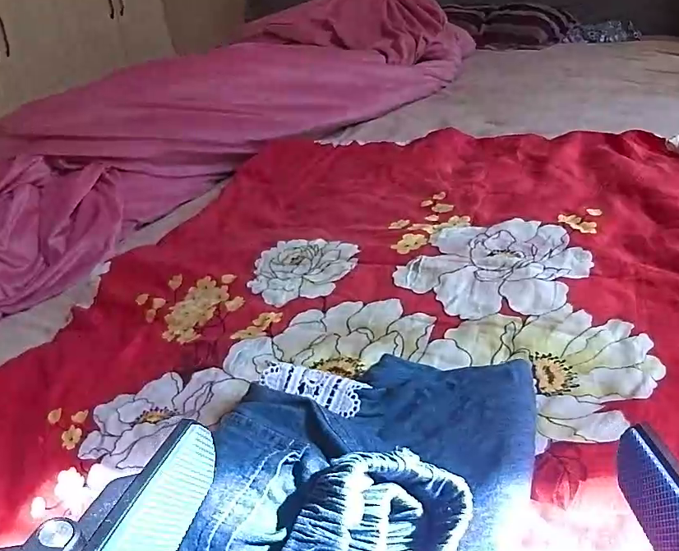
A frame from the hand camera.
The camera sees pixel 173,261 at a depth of 21.9 in.
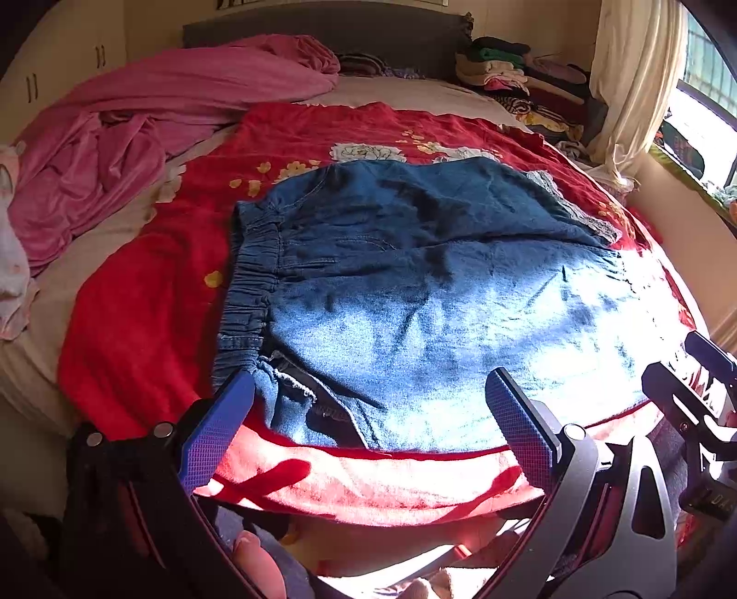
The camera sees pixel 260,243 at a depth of 9.0 in.
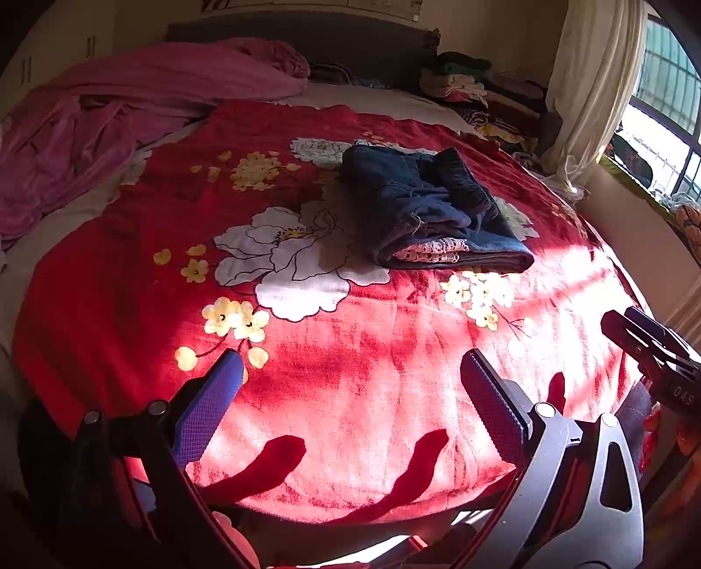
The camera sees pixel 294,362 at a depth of 6.3 in.
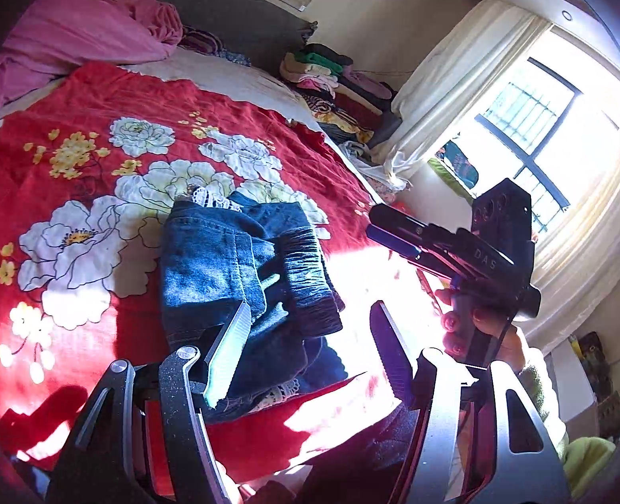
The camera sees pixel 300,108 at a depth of 42.5 in.
